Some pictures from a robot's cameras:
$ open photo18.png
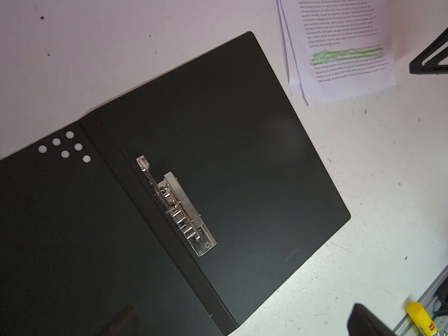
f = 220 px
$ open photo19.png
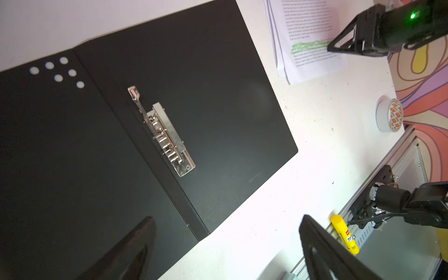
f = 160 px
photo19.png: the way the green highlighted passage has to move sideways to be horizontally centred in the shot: left.
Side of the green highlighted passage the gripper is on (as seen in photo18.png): left
